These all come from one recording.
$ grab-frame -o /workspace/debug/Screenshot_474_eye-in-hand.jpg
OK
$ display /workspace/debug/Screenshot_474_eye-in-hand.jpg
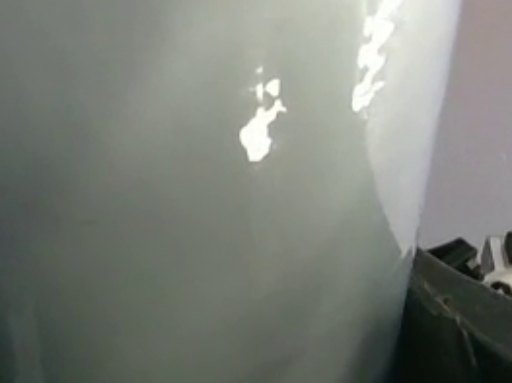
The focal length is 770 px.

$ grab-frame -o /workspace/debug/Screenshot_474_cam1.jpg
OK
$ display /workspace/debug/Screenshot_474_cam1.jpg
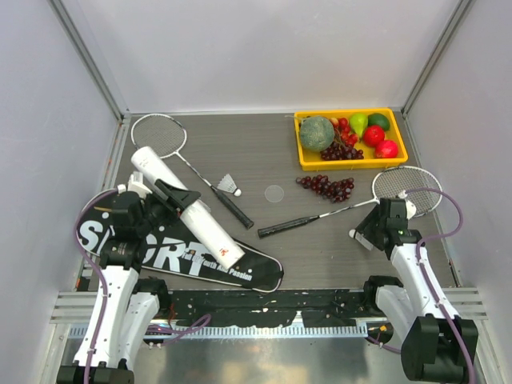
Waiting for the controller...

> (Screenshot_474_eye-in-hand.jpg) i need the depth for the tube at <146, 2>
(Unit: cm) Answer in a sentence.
The distance from the camera to the tube at <146, 2> comes out to 5.7 cm.
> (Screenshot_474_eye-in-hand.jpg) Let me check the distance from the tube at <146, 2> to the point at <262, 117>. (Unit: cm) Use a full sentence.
The straight-line distance between the tube at <146, 2> and the point at <262, 117> is 1.5 cm.
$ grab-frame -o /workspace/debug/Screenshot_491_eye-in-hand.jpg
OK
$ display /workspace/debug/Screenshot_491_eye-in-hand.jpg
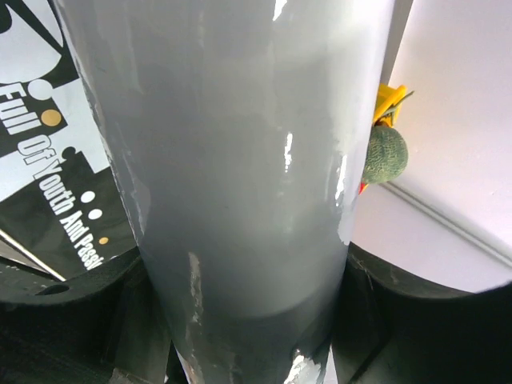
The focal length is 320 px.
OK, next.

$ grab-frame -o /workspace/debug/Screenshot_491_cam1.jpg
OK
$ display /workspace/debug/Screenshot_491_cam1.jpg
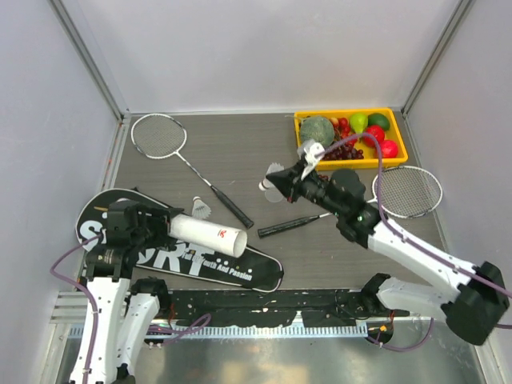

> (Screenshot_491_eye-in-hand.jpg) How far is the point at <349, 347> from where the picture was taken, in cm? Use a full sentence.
The distance between the lens and the point at <349, 347> is 9.1 cm.
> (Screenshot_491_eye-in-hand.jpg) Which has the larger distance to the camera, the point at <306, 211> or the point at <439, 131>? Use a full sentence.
Of the point at <306, 211> and the point at <439, 131>, the camera is farther from the point at <439, 131>.
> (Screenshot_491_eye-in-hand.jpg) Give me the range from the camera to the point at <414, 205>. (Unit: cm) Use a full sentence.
Relative to the camera, the point at <414, 205> sits at a depth of 99.7 cm.
